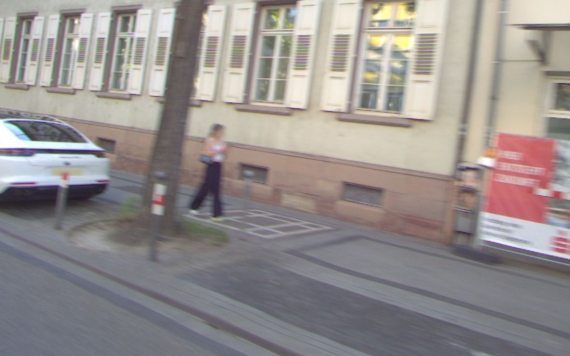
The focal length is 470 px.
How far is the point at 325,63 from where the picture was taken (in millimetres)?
10106

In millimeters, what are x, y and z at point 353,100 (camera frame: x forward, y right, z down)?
(9788, 1445, -1555)

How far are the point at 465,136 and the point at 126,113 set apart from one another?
9.86 meters

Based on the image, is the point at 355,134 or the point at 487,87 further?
the point at 355,134

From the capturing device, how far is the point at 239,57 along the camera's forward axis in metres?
11.5

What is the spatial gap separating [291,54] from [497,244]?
228 inches

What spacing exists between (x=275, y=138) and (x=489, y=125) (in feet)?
15.7

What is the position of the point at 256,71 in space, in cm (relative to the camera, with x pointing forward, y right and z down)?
(1156, -67, -250)

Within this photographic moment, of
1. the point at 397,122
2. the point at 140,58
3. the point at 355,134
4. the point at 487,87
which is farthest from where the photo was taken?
the point at 140,58

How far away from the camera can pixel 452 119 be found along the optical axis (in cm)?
842

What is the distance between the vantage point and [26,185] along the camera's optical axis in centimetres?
725

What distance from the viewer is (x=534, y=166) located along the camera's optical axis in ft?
23.5

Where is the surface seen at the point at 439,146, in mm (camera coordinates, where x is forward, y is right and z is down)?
(8544, 2879, -563)

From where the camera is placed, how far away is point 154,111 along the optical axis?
529 inches

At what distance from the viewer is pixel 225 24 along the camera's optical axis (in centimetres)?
1191

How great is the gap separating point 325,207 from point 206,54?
5145 millimetres

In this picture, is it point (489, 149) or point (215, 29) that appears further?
point (215, 29)

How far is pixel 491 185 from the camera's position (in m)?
7.53

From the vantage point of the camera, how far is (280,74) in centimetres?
1168

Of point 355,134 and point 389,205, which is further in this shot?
point 355,134

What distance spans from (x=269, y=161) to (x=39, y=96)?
411 inches

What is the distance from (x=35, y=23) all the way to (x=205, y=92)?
9.02 m

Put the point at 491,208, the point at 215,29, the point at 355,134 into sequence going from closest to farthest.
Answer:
the point at 491,208
the point at 355,134
the point at 215,29
